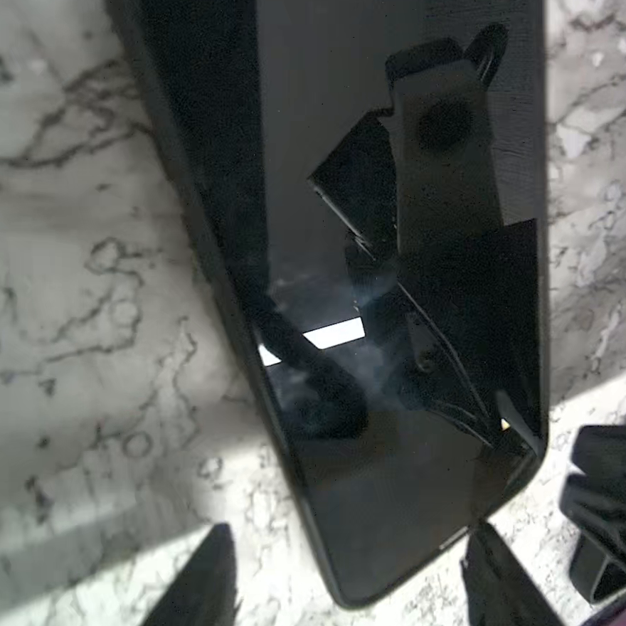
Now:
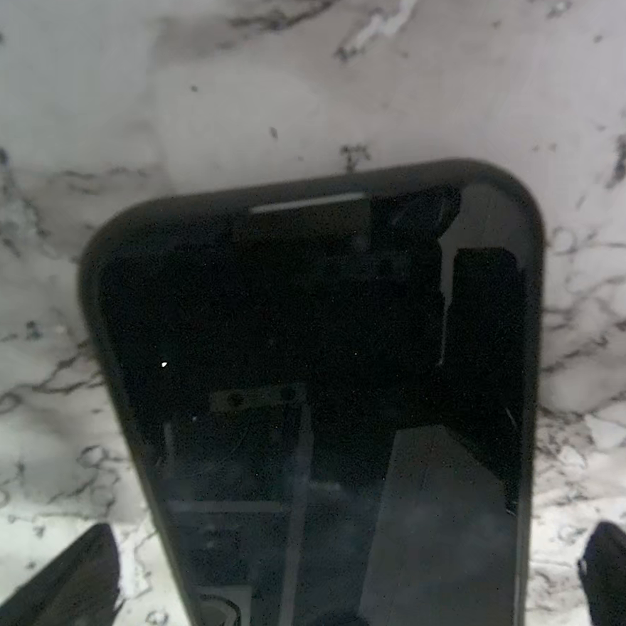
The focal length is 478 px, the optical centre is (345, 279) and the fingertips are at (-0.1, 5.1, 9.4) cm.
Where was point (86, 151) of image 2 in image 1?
out of view
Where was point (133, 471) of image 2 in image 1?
[161, 262]
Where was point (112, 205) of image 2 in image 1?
out of view
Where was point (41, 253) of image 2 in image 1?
out of view
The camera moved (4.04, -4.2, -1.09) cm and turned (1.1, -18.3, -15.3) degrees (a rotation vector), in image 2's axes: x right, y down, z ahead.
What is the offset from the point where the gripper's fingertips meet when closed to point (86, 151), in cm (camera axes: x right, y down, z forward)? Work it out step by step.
Match in image 1: out of view, so can't triangulate
Depth: about 7.6 cm
Right of the camera: about -4.2 cm
Down from the camera: about -1.9 cm
From the fingertips = (right, down, depth) - fingertips = (-4.2, -1.9, 7.6) - (-0.1, 5.1, 9.4) = (-4.1, -7.0, -1.8) cm
Is that point where the fingertips would close? no
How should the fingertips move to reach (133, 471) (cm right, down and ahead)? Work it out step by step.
Match in image 1: (161, 262)
Lens distortion: small
With the camera's turn undone = (161, 262) rotated by (-1.1, 18.3, 15.3) degrees = (329, 247)
Shift in y = 247 - 471 = -224 px
Pixels from centre = 247 - 279 = -32 px
Depth = (focal length * move down - pixels from centre * move ahead) / shift = (478 * (-4.2) - (-32) * (-1.09)) / (-224) = (-2007.6 - 34.88) / (-224) = -2042.48 / (-224) = 9.1 cm
Right of the camera: about -4.1 cm
Down from the camera: about 3.4 cm
From the fingertips = (right, down, depth) - fingertips = (-4.1, 3.4, 9.1) - (-0.1, 5.1, 9.4) = (-4.0, -1.7, -0.3) cm
Is that point where the fingertips would close? maybe
